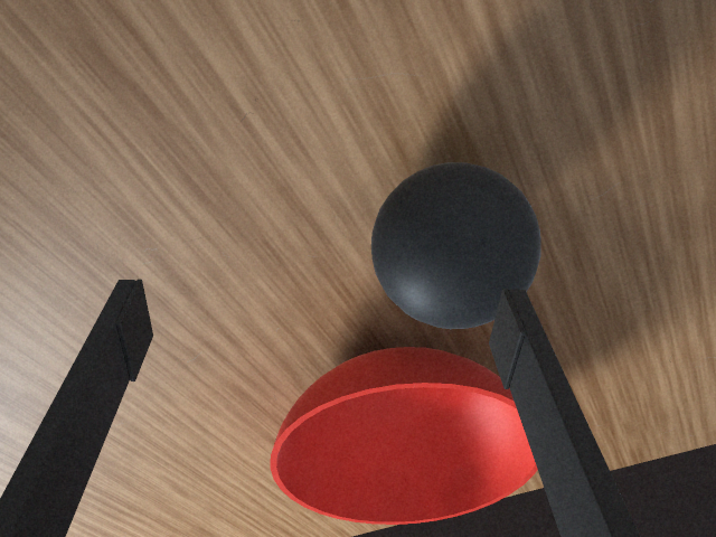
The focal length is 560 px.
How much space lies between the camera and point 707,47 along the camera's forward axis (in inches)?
7.10

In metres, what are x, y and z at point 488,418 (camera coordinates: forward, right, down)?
(0.290, 0.067, 0.078)

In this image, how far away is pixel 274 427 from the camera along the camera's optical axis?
315mm

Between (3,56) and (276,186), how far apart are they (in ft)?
0.310

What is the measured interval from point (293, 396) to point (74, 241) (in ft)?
0.446

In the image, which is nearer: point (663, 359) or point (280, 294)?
point (280, 294)

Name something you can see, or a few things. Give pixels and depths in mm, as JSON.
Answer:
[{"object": "ball", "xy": [454, 244], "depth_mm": 165}, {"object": "bowl", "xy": [402, 440], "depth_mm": 314}]

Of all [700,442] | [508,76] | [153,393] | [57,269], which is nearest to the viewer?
[508,76]

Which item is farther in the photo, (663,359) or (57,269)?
(663,359)

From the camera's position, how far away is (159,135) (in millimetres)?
189

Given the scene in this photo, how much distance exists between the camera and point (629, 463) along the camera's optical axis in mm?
362

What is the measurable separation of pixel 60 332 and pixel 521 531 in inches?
21.23

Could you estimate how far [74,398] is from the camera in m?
0.096

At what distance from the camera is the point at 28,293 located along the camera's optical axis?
0.235 metres

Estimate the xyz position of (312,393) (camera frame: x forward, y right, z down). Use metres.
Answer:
(0.238, -0.020, 0.053)

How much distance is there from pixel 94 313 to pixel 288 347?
3.51 inches

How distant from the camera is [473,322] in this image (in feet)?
0.593

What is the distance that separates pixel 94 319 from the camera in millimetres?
248
